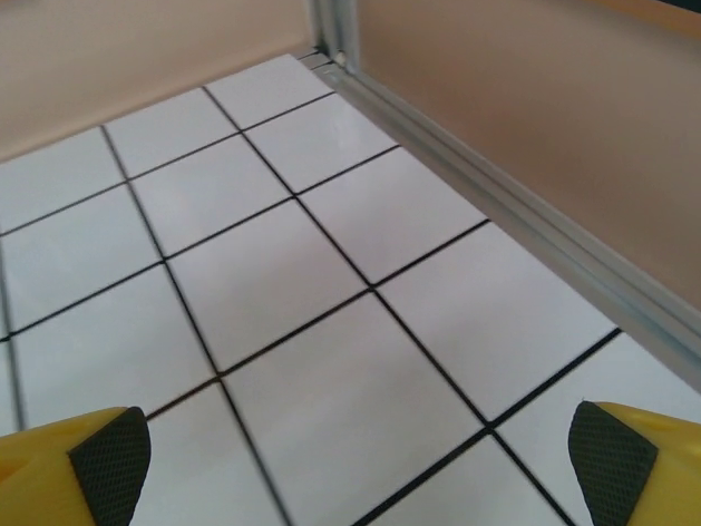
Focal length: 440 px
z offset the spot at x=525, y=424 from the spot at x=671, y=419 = 13.1 cm.
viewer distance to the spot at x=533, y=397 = 21.6 cm.
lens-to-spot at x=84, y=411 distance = 23.1 cm.
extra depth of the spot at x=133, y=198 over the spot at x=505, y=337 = 9.8 cm.
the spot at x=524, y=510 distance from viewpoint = 18.6 cm.
